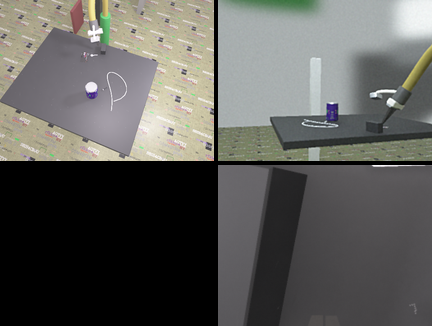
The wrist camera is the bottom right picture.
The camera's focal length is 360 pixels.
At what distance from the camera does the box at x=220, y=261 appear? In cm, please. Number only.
11.0

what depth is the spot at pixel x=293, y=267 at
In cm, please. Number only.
15.2

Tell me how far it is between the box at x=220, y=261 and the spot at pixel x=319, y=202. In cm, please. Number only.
5.2

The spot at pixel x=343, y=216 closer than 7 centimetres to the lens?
Nope

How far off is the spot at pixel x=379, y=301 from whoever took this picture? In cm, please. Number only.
14.7

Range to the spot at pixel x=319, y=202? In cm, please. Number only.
14.6

